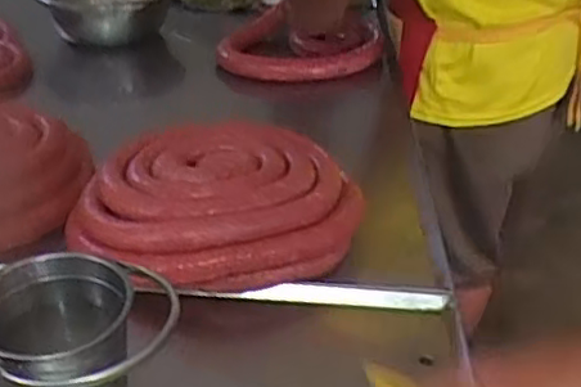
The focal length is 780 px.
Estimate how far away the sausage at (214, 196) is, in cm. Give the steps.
Opposite edges: (72, 209), (364, 209)
Actual span ≈ 34.9 cm
Span in the image = 364 − 72 = 292 px
Distance from the camera = focal length × actual span / span in the image = 780 × 34.9 / 292 = 93.2 cm
